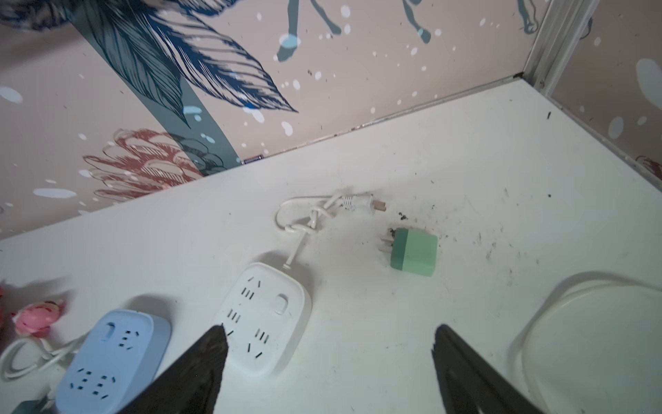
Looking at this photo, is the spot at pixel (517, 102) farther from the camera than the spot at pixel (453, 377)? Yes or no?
Yes

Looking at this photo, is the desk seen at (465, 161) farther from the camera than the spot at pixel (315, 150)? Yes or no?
No

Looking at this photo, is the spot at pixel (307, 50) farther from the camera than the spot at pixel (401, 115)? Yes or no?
No

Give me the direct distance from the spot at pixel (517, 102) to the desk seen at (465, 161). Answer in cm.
14

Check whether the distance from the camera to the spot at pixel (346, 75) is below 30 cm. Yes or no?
No

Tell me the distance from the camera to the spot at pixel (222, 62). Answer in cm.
35

